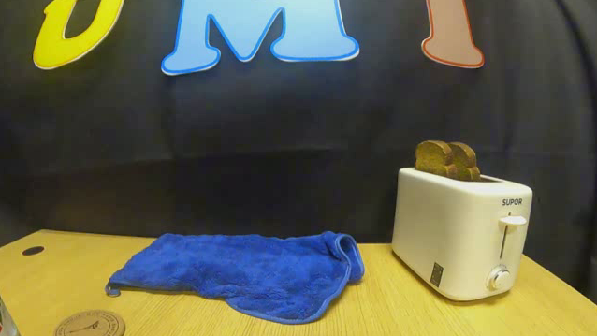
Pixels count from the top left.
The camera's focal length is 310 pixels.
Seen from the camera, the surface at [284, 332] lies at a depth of 25 centimeters.
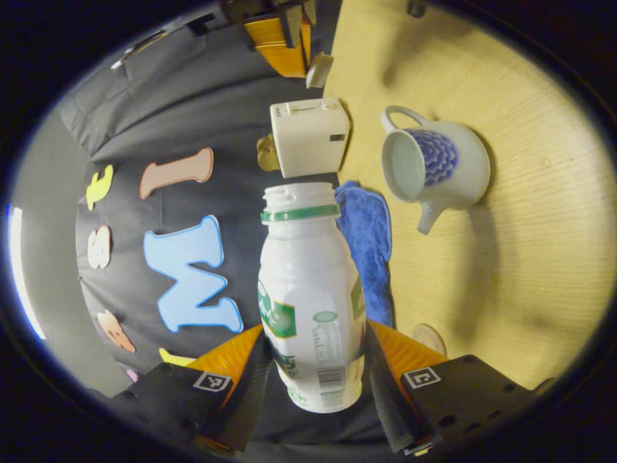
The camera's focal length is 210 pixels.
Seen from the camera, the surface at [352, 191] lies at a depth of 41 centimeters.
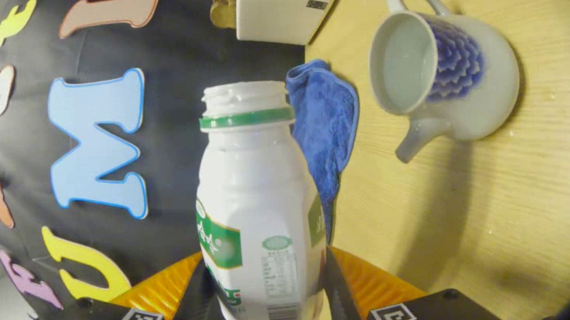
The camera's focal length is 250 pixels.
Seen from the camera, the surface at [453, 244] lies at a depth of 14 centimeters.
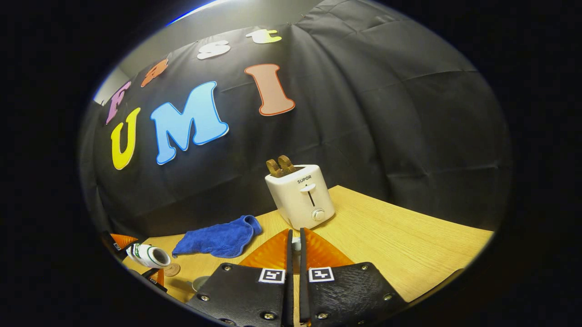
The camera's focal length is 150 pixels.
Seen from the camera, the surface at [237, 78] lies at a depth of 50 centimeters.
